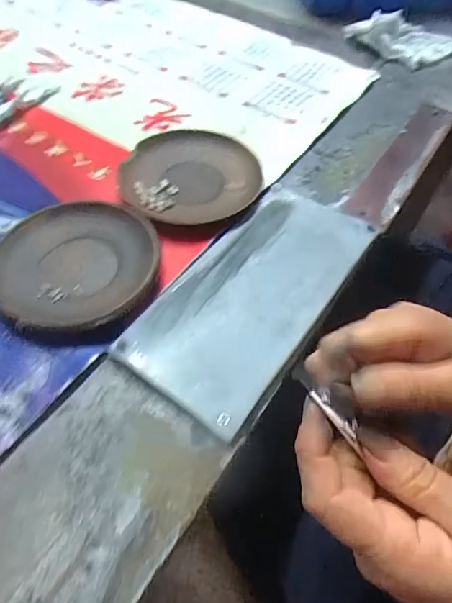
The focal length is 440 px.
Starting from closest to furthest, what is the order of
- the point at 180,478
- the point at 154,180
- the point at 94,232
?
the point at 180,478
the point at 94,232
the point at 154,180

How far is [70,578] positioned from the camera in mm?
206

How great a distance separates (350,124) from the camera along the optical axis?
426mm

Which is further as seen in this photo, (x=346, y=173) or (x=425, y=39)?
(x=425, y=39)

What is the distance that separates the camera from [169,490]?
23.3cm

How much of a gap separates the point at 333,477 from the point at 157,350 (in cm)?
12.9

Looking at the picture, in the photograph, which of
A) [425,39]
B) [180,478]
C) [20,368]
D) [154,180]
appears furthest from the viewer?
[425,39]

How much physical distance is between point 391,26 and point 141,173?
0.365 metres

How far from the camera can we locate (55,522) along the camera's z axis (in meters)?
0.220

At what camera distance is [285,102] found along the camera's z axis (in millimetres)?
452

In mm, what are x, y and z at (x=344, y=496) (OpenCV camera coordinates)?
(50, 82, 183)

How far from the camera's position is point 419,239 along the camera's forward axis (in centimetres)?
121.2

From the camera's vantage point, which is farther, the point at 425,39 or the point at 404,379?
the point at 425,39

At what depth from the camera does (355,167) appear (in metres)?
0.387

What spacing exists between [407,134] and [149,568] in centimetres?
41.6

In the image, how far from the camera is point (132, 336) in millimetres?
274

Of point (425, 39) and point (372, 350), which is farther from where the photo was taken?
point (425, 39)

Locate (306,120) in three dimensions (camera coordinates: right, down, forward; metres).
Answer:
(0.080, -0.178, 0.430)

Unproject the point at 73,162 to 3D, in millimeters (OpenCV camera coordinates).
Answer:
(-137, -125, 392)

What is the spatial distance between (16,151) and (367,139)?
0.329 meters

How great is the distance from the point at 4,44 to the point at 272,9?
363mm

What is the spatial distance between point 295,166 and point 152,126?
14.7 cm

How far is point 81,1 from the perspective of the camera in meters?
0.573
